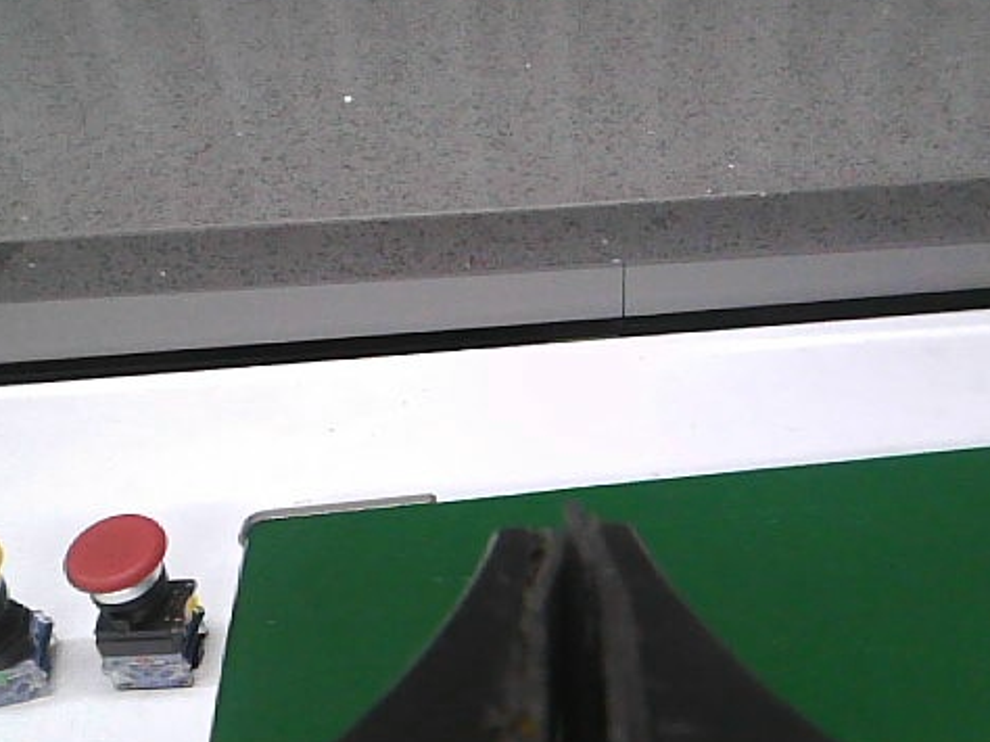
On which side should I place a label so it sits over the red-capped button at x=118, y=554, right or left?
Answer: Left.
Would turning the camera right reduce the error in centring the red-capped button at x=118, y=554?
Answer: No.
